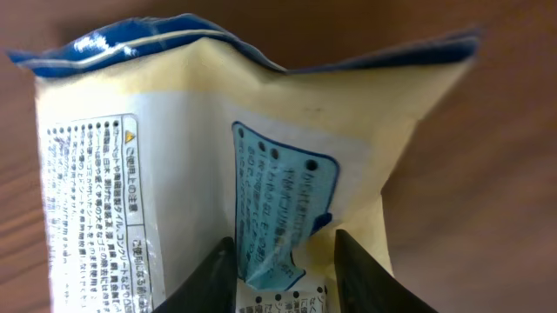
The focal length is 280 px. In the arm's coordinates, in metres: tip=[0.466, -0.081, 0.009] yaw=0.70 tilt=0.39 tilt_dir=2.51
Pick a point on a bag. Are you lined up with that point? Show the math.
Bag: at (207, 144)
Spot straight below the gripper: (275, 258)
Error right in the image ~ -0.025 m
Error up in the image ~ 0.038 m
Image right, in the arm's axes = (cos(yaw), sin(yaw)) = (cos(0.70), sin(0.70)) = (0.765, 0.644)
Image up, in the arm's axes = (-sin(yaw), cos(yaw)) = (-0.644, 0.765)
Move = error right * image right + error up * image up = -0.025 * (0.765, 0.644) + 0.038 * (-0.644, 0.765) = (-0.044, 0.013) m
Goal = tip + move = (0.466, -0.081) + (-0.044, 0.013) = (0.422, -0.068) m
Length of the move = sqrt((-0.044)**2 + 0.013**2) = 0.046 m
Lined up (within 0.02 m)? 0.046 >= 0.02, so no
